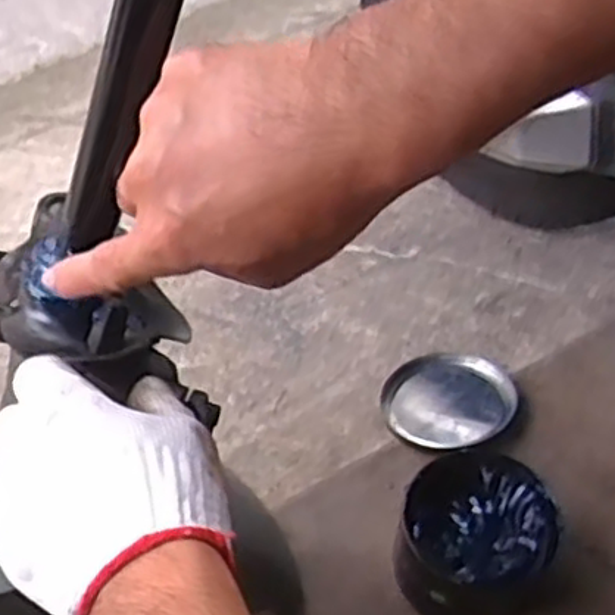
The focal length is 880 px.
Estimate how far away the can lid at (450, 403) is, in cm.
85.0
